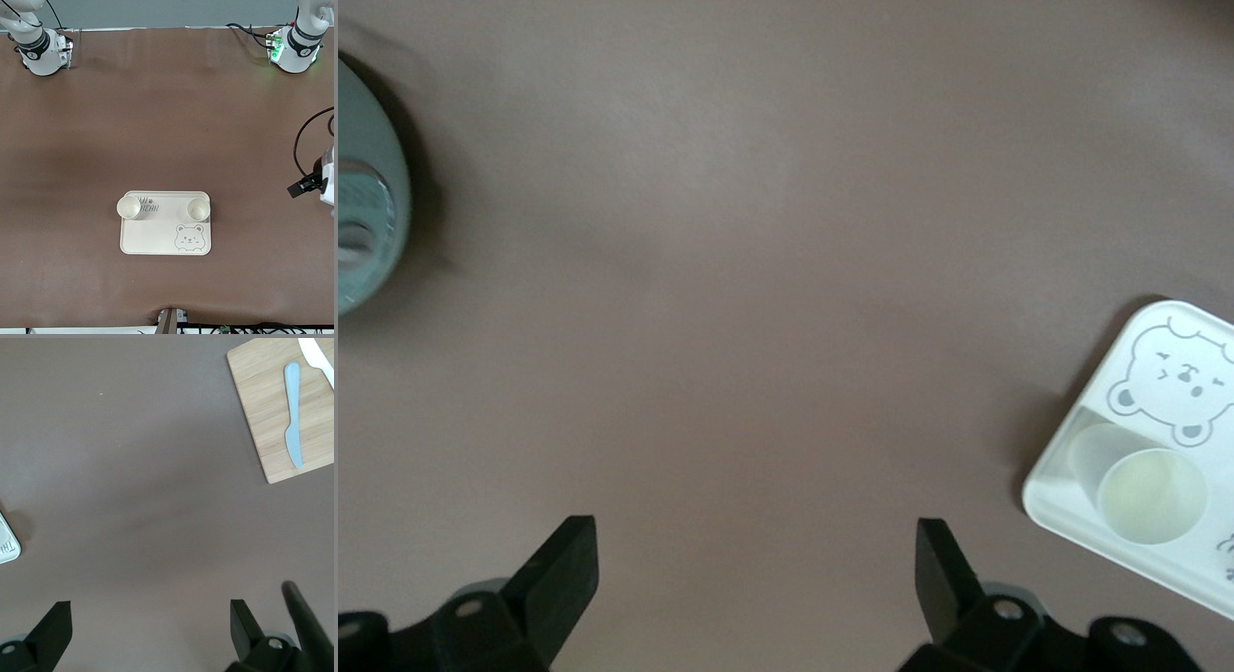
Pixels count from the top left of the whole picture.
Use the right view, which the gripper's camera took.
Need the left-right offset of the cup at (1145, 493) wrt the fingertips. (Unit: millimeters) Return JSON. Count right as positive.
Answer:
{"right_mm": 270}
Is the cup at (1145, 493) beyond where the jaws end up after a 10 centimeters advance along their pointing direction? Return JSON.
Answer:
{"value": true}
